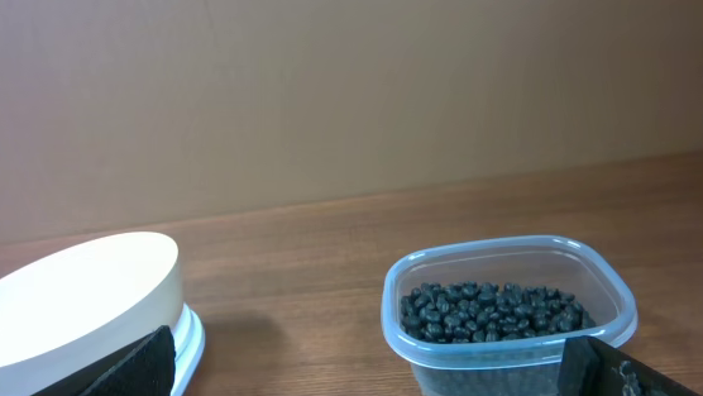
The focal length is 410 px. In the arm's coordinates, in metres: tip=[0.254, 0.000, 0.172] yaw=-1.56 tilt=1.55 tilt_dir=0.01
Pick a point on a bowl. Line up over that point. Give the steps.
Bowl: pixel (481, 376)
Where the gripper would land: below the image
Offset right in the image ≈ 0.044 m
Offset up in the image ≈ 0.114 m
Image right, in the arm's axes = (cos(yaw), sin(yaw)) = (cos(-1.56), sin(-1.56)) = (0.011, -1.000)
Image up, in the arm's axes = (-sin(yaw), cos(yaw)) = (1.000, 0.011)
Move = offset right × image right + offset up × image up = 0.044 × (0.011, -1.000) + 0.114 × (1.000, 0.011) = (0.114, -0.043) m
New position = tip + move = (0.254, 0.000) + (0.114, -0.043) = (0.368, -0.043) m
Distance to move = √(0.114² + (-0.043)²) = 0.122 m
Lined up already (within 0.02 m)? 0.122 ≥ 0.02, so no
